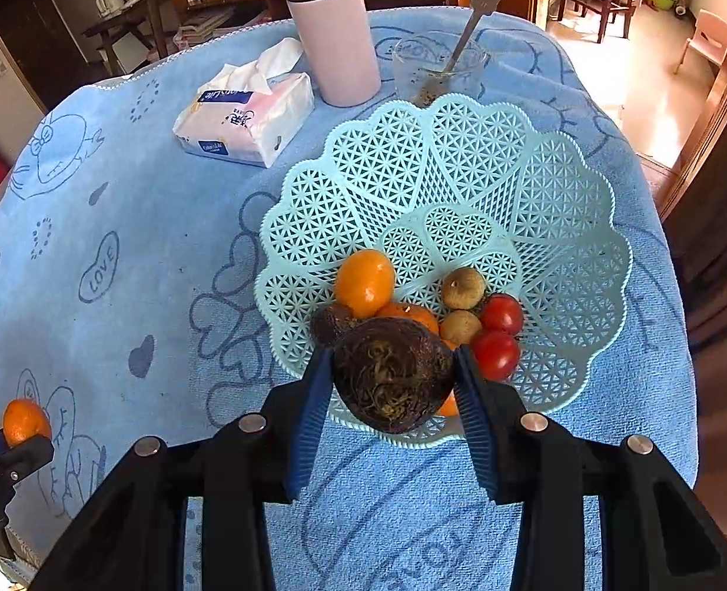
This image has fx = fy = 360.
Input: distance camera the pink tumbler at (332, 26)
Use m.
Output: 0.239 metres
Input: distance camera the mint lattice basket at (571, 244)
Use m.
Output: 0.198 metres
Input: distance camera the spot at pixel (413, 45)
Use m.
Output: 0.249 metres
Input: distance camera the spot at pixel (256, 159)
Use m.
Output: 0.297 metres
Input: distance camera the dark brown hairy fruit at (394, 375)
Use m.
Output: 0.109 metres
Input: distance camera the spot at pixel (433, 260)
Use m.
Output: 0.238 metres
